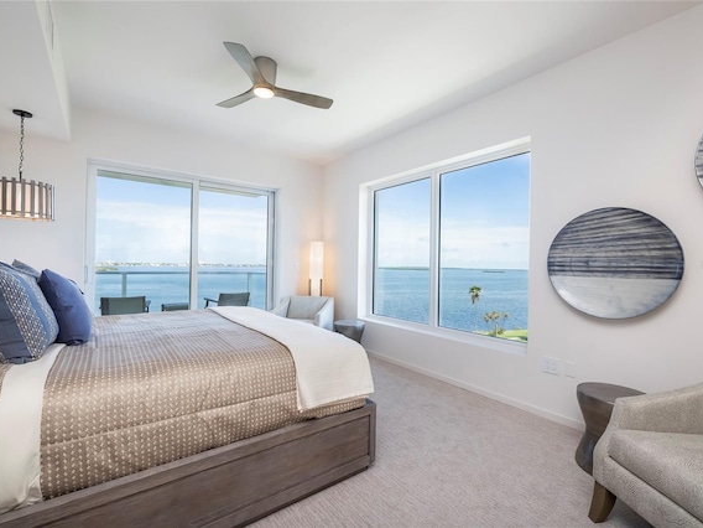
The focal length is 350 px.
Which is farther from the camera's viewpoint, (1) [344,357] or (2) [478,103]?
(2) [478,103]

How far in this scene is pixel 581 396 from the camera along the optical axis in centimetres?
210

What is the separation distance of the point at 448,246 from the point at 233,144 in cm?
306

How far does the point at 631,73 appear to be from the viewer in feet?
7.70

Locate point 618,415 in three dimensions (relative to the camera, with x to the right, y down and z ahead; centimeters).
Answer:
(123, 70, 161)

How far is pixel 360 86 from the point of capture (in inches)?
120

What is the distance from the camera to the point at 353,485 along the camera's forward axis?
1878 mm

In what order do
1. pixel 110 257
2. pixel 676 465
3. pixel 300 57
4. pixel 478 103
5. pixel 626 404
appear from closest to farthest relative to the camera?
pixel 676 465 → pixel 626 404 → pixel 300 57 → pixel 478 103 → pixel 110 257

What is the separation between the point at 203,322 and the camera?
8.22ft

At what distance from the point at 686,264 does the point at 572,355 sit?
92 cm

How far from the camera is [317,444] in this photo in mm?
1801

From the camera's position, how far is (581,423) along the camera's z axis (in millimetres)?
2540

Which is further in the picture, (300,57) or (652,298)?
(300,57)

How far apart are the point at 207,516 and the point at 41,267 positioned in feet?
10.9

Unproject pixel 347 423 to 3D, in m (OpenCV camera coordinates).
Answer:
(-0.02, 0.88, 1.91)

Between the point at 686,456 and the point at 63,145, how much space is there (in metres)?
5.18

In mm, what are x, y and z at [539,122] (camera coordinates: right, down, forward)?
(1524, -1154, 2827)

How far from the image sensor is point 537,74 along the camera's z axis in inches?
111

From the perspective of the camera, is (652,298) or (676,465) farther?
(652,298)

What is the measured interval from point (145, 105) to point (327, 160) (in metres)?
2.46

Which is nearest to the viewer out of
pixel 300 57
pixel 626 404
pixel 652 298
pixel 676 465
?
pixel 676 465

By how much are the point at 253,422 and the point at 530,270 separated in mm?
2452

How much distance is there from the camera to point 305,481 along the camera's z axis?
5.79ft
